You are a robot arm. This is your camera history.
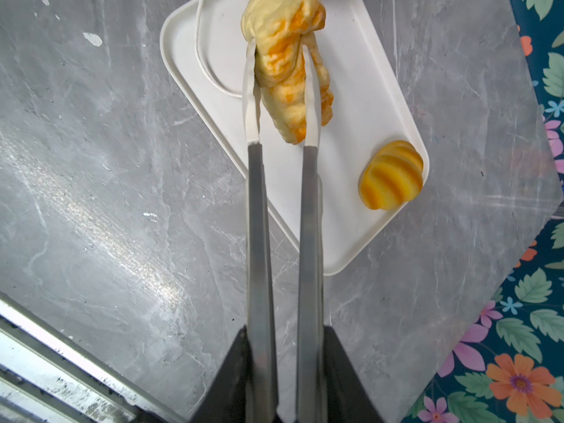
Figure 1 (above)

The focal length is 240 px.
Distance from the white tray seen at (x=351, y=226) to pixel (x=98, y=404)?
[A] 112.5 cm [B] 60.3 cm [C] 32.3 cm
[C] 32.3 cm
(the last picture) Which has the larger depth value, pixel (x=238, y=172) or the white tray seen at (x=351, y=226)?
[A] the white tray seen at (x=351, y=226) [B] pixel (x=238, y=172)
[A] the white tray seen at (x=351, y=226)
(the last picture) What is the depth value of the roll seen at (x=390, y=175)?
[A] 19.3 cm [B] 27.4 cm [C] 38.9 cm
[B] 27.4 cm
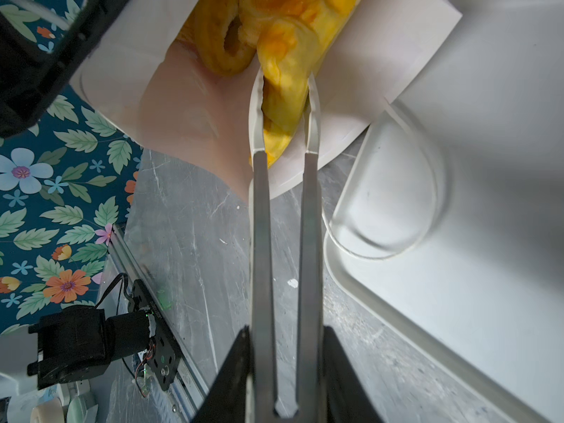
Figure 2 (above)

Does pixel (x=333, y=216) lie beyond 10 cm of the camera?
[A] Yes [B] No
[A] Yes
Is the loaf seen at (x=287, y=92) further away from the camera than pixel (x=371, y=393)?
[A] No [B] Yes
[A] No
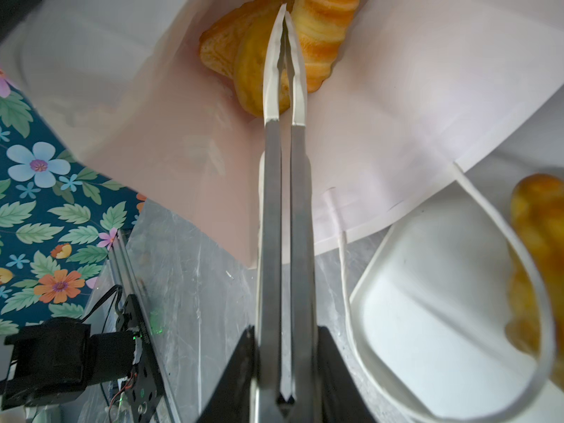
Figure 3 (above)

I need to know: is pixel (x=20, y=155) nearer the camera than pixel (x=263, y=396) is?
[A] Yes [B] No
[B] No
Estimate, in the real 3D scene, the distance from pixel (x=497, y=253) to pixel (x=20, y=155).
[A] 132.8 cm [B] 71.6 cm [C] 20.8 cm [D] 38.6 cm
[B] 71.6 cm
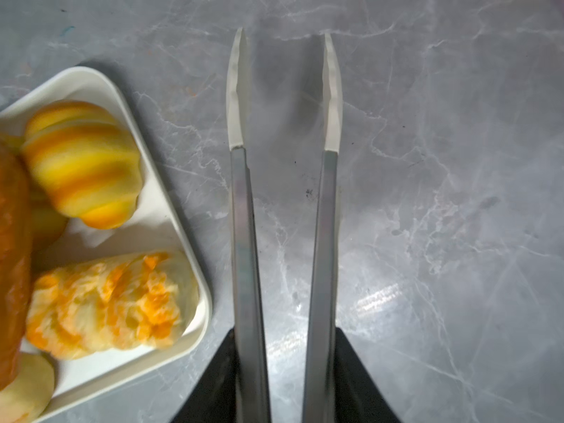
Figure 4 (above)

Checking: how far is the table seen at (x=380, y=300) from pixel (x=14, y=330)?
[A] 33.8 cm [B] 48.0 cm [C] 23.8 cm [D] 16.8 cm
[C] 23.8 cm
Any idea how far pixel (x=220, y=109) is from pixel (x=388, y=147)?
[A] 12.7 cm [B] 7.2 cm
[A] 12.7 cm
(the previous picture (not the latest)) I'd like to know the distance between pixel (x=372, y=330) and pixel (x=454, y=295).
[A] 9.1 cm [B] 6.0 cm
[B] 6.0 cm
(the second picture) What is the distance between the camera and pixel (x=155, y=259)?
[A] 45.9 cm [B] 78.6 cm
[A] 45.9 cm
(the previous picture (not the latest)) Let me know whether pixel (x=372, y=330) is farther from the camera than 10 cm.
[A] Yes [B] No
[A] Yes
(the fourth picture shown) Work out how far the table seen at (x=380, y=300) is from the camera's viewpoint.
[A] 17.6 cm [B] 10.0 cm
[A] 17.6 cm
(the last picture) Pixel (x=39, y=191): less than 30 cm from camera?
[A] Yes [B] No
[A] Yes
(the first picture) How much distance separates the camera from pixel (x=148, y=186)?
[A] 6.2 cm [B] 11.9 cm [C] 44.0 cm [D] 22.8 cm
[D] 22.8 cm
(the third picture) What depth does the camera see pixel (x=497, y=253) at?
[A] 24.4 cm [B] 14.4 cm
[B] 14.4 cm
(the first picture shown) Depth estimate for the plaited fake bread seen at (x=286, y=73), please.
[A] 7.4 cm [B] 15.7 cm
[B] 15.7 cm
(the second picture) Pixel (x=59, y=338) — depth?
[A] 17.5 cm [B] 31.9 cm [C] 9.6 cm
[B] 31.9 cm
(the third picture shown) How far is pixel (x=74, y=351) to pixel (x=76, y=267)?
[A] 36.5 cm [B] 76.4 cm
[A] 36.5 cm
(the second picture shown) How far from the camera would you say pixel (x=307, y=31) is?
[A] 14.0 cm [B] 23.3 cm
[A] 14.0 cm
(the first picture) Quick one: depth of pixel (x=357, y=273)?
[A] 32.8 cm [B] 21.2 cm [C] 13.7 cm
[A] 32.8 cm
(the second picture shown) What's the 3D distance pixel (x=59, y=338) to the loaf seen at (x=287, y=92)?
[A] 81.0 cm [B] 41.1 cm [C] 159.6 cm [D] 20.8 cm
[B] 41.1 cm
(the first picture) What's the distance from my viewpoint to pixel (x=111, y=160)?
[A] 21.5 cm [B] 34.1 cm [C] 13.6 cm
[A] 21.5 cm
